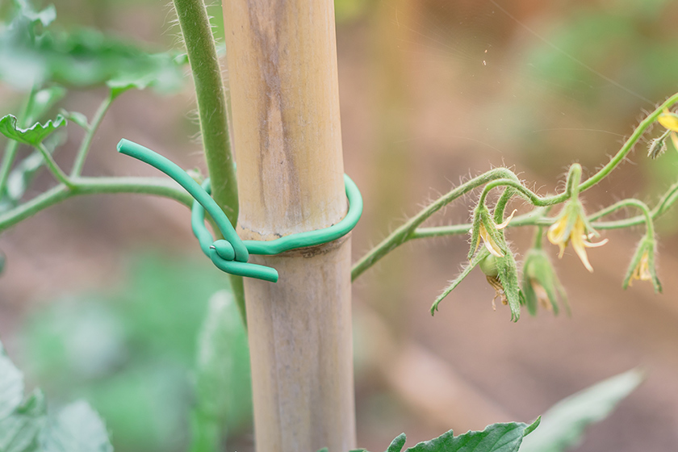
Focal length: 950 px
Prompt: In terms of distance from the camera, does the yellow flower at (x=573, y=232) exceed the plant stem at (x=62, y=195)?
Response: no

Prompt: In terms of distance from the camera, does the out-of-focus leaf at (x=212, y=388) exceed the spot at (x=473, y=62)?
Response: yes

Prompt: In terms of distance from the camera, does the green twist tie exceed the tomato leaf at (x=77, y=444)?
Response: no

Prompt: In terms of distance from the camera, does the green sepal at (x=509, y=281) exceed the spot at (x=35, y=407)?
Response: no

Prompt: What distance separates the out-of-focus leaf at (x=212, y=388) from the green twist tie at (x=232, y=241) in cm? A rough figure will do.
Response: 10

